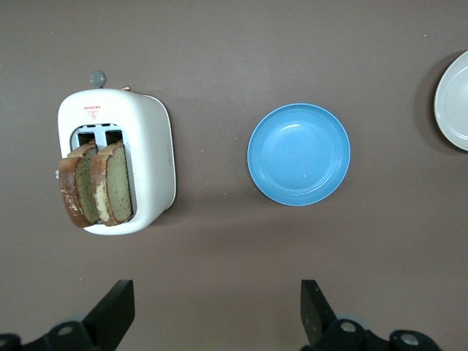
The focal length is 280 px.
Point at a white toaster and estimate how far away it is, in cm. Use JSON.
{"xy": [106, 116], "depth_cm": 40.6}
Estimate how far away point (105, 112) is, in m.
0.405
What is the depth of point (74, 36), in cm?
53.9
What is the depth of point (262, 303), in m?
0.631
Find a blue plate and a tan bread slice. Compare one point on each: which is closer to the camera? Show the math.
Blue plate: at (300, 150), depth: about 56.3 cm
Tan bread slice: at (74, 167), depth: about 35.7 cm
Comparison: 35.7 < 56.3
Answer: tan bread slice
